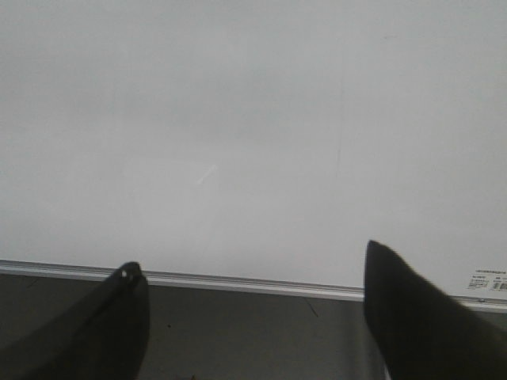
how much distance between gripper fingers and the small printed label at column 485, row 279
I need it in inches.

approximately 14.2 inches

